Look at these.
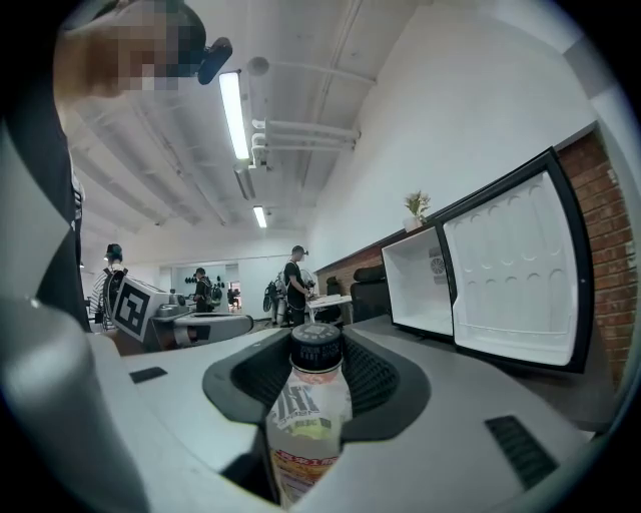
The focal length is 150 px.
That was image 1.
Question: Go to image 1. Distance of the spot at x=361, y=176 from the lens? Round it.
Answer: About 6 feet.

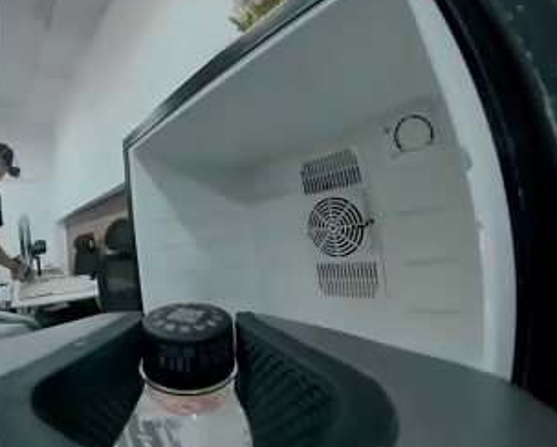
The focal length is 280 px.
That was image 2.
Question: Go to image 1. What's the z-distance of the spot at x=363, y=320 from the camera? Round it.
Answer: Roughly 5 feet from the viewpoint.

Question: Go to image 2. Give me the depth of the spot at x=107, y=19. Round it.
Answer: 6 feet from the camera.

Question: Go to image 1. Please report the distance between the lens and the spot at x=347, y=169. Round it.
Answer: Close to 7 feet.

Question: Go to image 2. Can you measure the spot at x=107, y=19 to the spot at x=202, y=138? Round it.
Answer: Looks like 8 feet.

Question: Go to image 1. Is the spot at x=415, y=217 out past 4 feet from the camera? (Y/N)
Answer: N.

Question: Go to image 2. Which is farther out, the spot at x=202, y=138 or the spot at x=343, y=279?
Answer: The spot at x=343, y=279.

